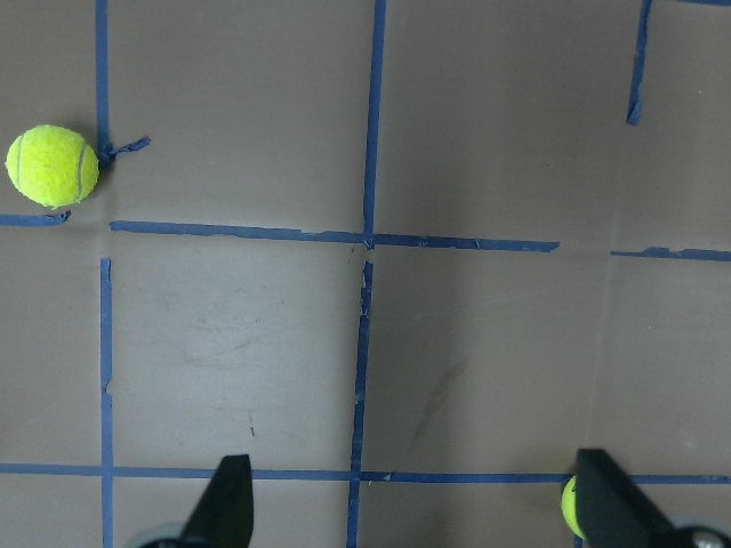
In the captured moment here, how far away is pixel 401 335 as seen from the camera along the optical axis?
0.513 m

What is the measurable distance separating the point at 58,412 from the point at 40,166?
23.8 cm

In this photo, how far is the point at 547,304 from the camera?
518 millimetres

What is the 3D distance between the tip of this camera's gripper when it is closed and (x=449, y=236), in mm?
360

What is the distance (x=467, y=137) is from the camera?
1.607ft

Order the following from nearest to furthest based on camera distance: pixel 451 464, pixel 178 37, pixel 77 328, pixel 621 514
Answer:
pixel 621 514
pixel 178 37
pixel 77 328
pixel 451 464

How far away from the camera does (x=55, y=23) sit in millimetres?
451

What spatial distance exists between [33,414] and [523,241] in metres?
0.495

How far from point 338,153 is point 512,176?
0.539ft

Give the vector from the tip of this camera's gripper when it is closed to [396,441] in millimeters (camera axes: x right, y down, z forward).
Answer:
(14, 110, 367)

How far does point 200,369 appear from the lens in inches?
19.84

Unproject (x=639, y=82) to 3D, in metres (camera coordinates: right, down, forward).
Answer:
(0.251, -0.178, 0.493)

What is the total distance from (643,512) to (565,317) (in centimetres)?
43.1

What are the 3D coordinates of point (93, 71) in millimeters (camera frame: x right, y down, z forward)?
(-242, -176, 459)

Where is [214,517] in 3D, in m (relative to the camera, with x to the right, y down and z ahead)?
(-0.034, 0.053, 0.114)

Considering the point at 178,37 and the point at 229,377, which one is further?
the point at 229,377

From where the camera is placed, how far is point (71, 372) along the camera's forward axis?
496 mm

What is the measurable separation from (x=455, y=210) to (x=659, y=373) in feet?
0.891

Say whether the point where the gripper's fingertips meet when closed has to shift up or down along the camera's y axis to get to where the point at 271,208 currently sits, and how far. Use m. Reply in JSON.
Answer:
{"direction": "up", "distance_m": 0.118}

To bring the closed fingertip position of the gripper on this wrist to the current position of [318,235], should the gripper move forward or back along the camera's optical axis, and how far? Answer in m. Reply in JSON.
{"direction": "forward", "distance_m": 0.333}

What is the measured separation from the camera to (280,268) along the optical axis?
1.625 ft

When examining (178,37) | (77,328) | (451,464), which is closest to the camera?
(178,37)

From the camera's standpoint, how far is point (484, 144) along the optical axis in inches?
19.37

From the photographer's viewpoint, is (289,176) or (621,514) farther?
(289,176)

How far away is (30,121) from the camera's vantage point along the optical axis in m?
0.461

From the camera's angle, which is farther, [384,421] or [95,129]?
[384,421]

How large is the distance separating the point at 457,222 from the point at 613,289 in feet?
0.563
